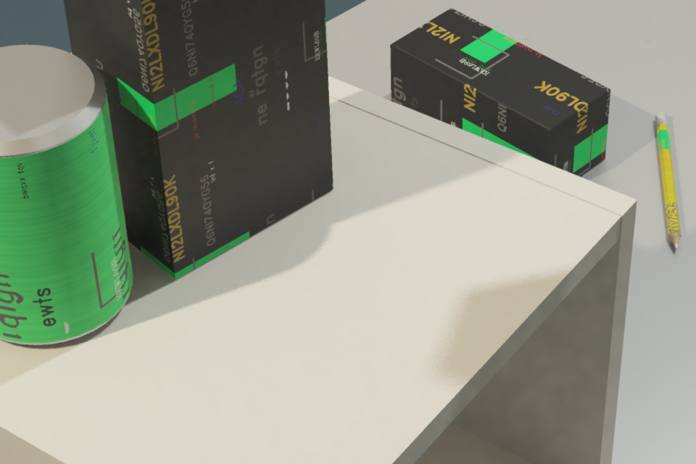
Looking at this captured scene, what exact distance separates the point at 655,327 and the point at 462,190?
0.880 feet

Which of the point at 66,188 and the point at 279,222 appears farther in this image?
the point at 279,222

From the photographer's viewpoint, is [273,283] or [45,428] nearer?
[45,428]

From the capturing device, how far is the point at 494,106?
1143 mm

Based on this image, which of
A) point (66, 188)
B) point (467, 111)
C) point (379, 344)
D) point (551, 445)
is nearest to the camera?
point (66, 188)

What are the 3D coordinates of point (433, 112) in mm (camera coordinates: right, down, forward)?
(57, -79, 1193)

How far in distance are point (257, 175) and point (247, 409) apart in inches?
4.60

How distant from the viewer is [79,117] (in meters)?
0.707

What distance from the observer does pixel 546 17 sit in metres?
1.312

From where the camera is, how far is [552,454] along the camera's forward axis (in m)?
0.948

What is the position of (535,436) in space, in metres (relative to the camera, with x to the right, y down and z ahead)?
(0.099, 0.108, 0.949)

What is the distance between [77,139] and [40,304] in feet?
0.265

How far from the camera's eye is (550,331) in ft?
2.936

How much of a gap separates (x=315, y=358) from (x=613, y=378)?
0.671 feet

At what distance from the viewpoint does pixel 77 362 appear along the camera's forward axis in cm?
75.8

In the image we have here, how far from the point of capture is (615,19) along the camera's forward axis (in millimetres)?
1308

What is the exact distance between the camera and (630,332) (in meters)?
1.058
